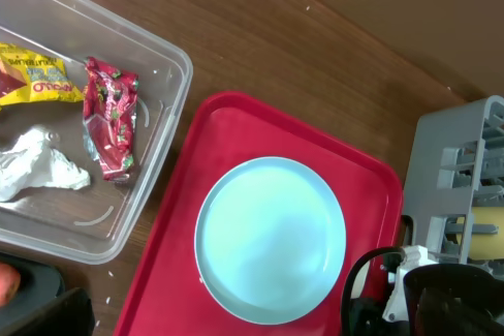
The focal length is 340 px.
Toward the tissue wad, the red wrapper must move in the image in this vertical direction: down.
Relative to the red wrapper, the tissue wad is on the left in the image.
